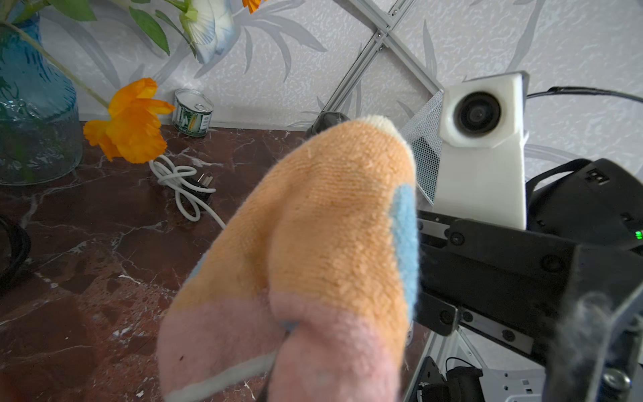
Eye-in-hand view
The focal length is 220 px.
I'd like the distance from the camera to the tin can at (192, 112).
around 471 millimeters
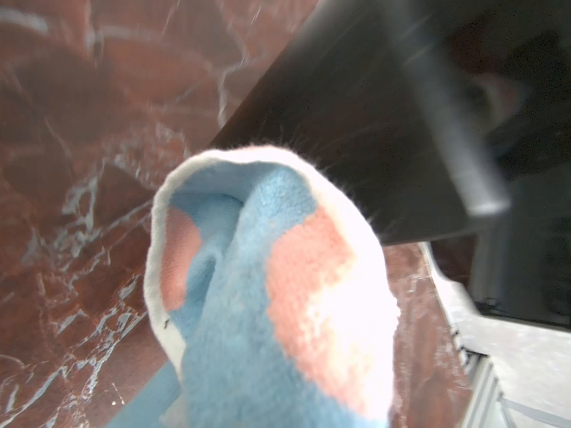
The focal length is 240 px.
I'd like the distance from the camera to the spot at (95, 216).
around 174 millimeters
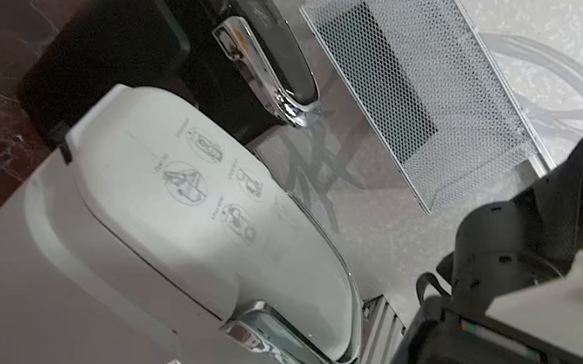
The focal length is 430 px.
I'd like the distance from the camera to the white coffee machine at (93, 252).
around 200 millimeters
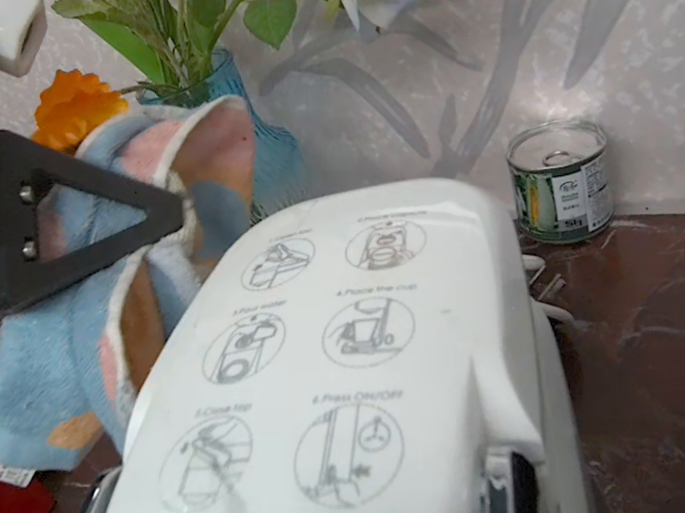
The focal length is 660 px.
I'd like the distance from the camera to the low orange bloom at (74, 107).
around 314 millimeters
